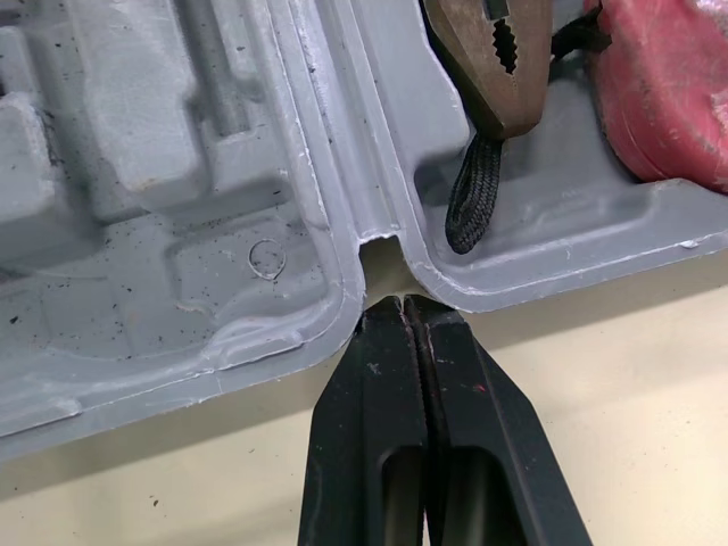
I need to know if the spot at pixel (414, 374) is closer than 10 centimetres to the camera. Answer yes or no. Yes.
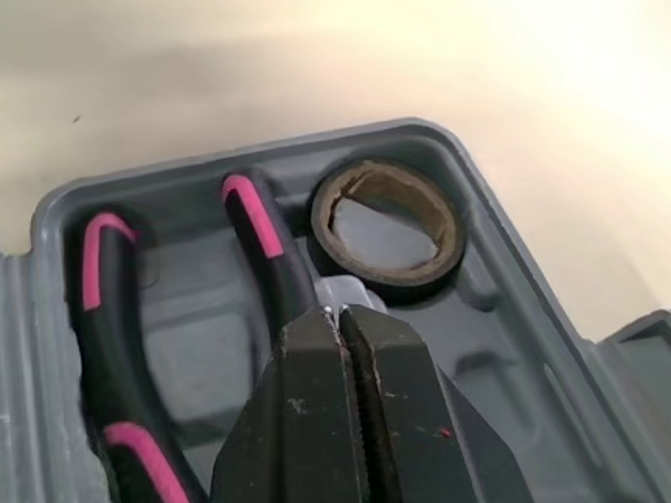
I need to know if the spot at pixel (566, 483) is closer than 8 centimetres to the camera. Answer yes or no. No.
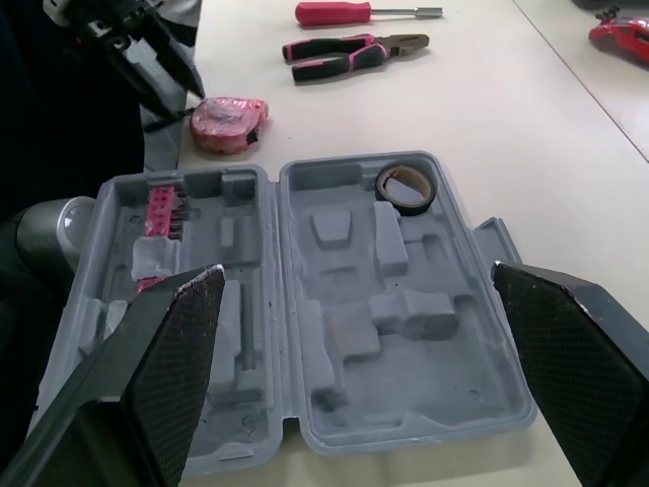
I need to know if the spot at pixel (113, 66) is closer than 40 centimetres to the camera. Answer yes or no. Yes.
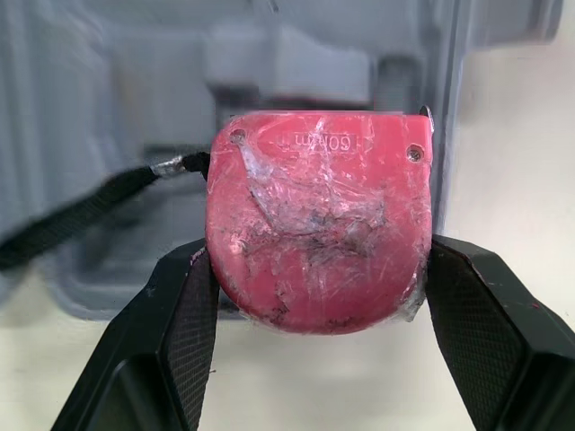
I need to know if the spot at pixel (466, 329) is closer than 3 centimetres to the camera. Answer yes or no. No.
